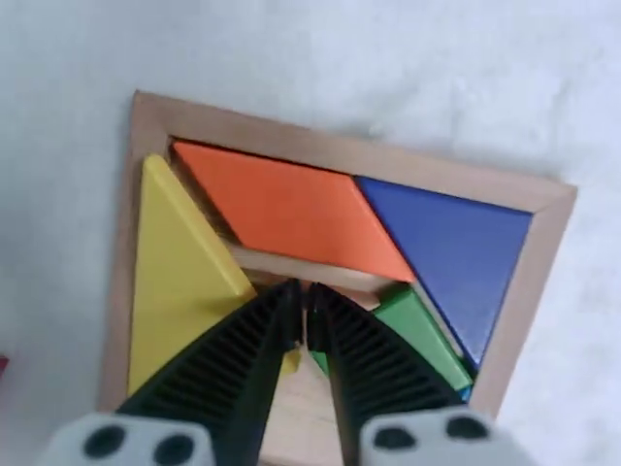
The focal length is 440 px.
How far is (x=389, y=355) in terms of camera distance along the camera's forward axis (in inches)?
3.88

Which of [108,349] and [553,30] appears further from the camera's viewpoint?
[108,349]

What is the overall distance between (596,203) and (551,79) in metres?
0.039

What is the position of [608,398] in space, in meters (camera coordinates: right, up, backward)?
(0.098, -0.056, -0.142)

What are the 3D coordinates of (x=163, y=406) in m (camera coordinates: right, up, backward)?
(-0.027, -0.034, -0.085)

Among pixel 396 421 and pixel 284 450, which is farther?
pixel 284 450

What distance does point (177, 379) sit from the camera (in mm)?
92

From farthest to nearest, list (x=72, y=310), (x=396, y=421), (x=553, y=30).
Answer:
(x=72, y=310)
(x=553, y=30)
(x=396, y=421)

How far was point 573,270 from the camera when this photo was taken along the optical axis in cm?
13.5

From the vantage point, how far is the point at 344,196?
130 mm

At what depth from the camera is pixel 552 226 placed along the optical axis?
13.0cm

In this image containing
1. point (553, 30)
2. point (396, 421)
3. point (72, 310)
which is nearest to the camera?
point (396, 421)

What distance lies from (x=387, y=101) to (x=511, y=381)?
9.9cm

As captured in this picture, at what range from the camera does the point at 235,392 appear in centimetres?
8.9

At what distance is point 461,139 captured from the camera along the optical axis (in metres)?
0.129

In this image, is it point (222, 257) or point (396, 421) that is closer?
point (396, 421)

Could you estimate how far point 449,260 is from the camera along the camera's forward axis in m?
0.134

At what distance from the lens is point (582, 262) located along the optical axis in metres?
0.134

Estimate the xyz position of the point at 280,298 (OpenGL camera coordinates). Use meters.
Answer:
(-0.007, -0.020, -0.122)

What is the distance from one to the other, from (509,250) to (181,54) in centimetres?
11.1

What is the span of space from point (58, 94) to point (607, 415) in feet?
0.650

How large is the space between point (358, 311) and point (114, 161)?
0.086 meters
